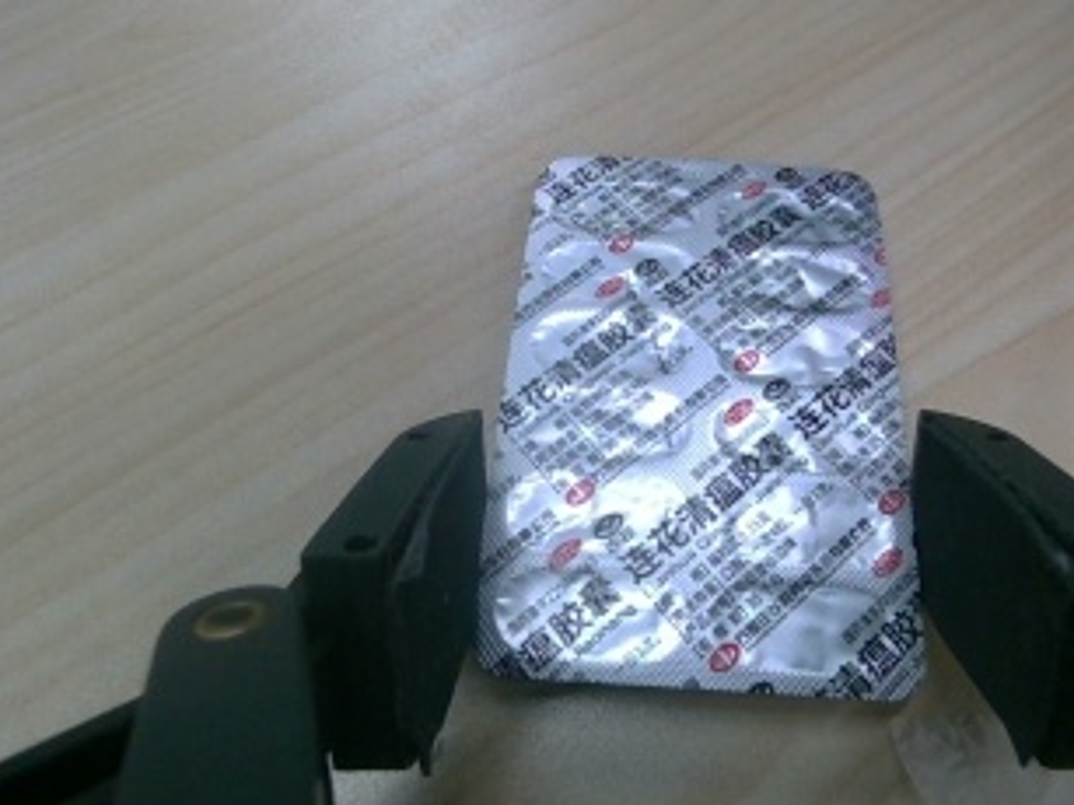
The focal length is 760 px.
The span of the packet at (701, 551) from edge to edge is 4.9 cm.
